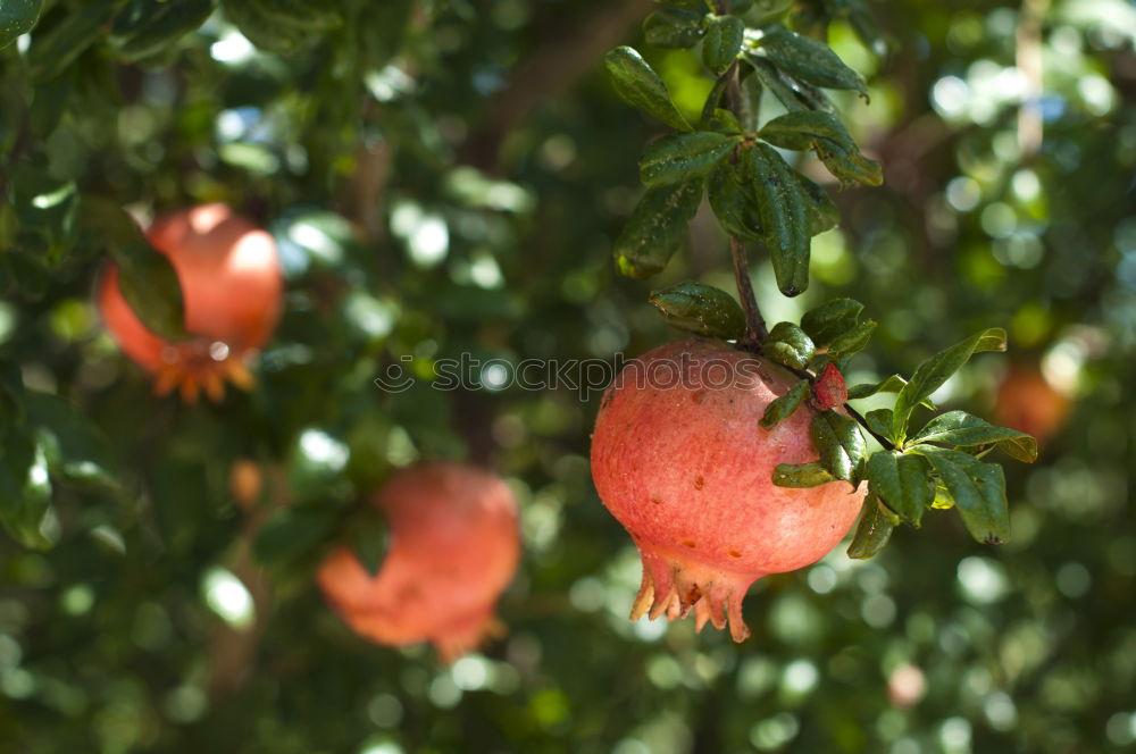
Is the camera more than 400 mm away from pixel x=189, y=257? yes
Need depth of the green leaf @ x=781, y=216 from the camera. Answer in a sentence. The camera sees the green leaf @ x=781, y=216 at a depth of 54 cm.
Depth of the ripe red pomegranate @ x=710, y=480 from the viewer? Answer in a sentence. From the viewpoint of this photo, the ripe red pomegranate @ x=710, y=480 is 53 cm away.
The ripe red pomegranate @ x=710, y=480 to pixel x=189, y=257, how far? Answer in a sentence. The distance from the ripe red pomegranate @ x=710, y=480 to pixel x=189, y=257 is 36 cm.
